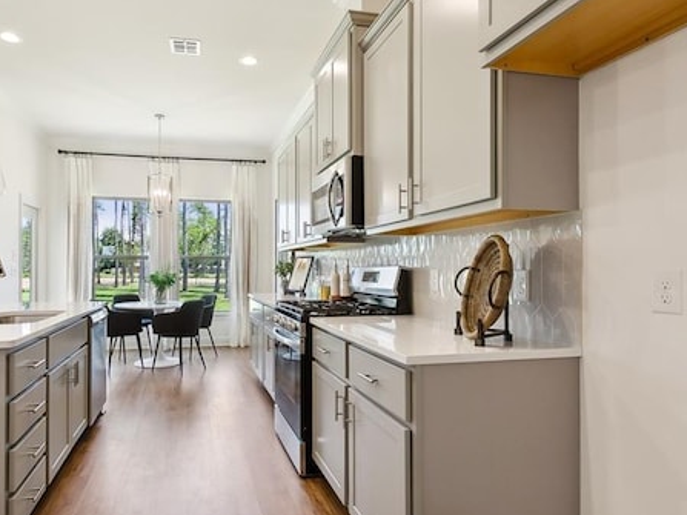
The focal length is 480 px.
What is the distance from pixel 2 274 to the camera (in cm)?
259

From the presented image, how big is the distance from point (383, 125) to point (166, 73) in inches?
112

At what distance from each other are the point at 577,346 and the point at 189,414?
3.04 metres

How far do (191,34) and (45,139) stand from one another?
384 centimetres

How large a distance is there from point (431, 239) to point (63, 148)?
5949 millimetres

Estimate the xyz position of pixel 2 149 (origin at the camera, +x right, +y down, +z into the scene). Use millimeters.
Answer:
(-3653, -1155, 4866)

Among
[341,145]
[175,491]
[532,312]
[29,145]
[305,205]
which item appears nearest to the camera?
[532,312]

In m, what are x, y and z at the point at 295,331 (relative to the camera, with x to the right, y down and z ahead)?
(-0.29, 0.44, 2.84)

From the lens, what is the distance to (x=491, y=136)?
67.4 inches

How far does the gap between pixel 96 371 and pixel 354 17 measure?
300cm

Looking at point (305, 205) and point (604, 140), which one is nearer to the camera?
point (604, 140)

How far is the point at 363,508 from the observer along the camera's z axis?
1971mm

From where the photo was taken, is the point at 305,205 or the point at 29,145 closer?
the point at 305,205

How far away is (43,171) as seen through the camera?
6259 millimetres

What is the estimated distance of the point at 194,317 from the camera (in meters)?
5.39

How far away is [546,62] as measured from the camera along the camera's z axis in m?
1.70

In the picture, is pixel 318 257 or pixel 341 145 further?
pixel 318 257

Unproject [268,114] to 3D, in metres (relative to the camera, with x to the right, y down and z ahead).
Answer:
(-0.90, -1.68, 5.70)

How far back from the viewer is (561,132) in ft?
5.82

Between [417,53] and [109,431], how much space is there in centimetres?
318

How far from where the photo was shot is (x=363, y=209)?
286 centimetres

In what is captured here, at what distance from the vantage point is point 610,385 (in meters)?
1.66

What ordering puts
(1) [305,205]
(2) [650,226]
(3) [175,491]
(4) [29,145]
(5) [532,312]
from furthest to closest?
(4) [29,145] > (1) [305,205] > (3) [175,491] > (5) [532,312] > (2) [650,226]
